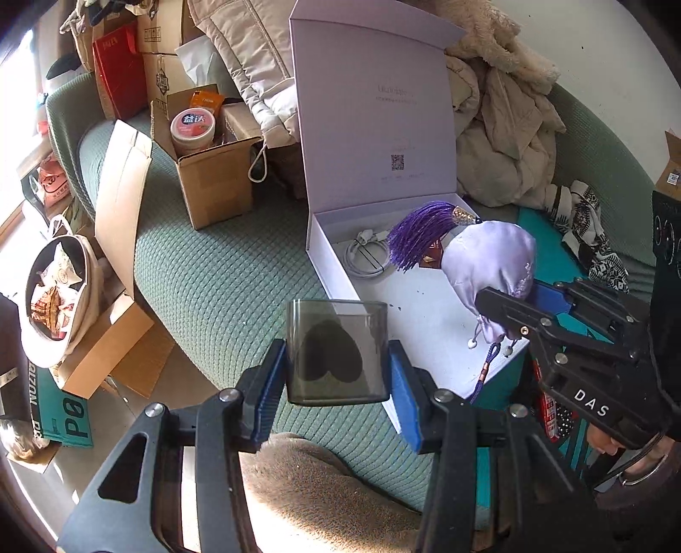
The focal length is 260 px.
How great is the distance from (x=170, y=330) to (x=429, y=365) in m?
0.385

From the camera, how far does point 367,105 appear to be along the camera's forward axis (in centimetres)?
28.7

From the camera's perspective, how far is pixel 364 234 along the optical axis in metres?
0.367

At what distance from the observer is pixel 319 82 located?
252mm

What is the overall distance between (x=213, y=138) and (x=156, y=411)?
46.0 cm

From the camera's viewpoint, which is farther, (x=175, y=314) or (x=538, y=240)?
(x=538, y=240)

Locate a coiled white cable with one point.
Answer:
[367, 257]

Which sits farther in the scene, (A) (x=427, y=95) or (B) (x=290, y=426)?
(A) (x=427, y=95)

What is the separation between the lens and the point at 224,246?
0.344 metres

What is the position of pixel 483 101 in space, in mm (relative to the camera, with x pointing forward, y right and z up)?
(424, 327, 387)

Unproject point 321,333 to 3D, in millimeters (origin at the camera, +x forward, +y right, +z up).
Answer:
(108, -7, -25)

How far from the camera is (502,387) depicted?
0.286 m

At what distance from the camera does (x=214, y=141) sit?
0.385 m

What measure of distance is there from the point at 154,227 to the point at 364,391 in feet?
1.350

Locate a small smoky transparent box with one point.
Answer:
[336, 350]

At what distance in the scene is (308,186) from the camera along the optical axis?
0.980ft

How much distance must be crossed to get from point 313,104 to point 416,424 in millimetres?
317

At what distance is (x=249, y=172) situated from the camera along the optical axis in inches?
12.10

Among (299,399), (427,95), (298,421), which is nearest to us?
(299,399)
